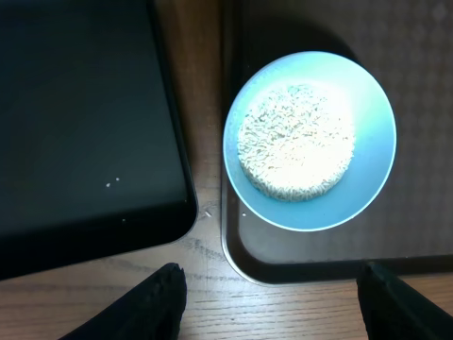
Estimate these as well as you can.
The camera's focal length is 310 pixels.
how far sideways is the black tray @ (427, 229) from the tool tip
Answer in metres. Round it.
Just about 0.15 metres to the right.

Find: distance between gripper tips and the light blue bowl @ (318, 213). Answer in metres. Round it.
The light blue bowl is 0.15 metres away.

Depth estimate for the black tray @ (427, 229), please. Answer in metres. Round it.
I'd say 0.29 metres.

